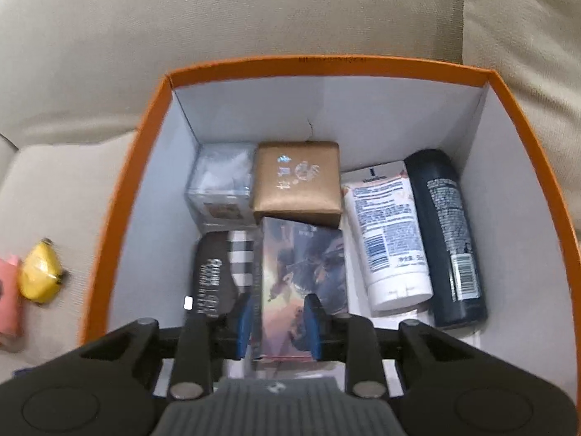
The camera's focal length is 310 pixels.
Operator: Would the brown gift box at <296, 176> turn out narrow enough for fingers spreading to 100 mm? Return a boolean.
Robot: true
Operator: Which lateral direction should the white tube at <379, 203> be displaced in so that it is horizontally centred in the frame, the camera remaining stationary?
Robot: left
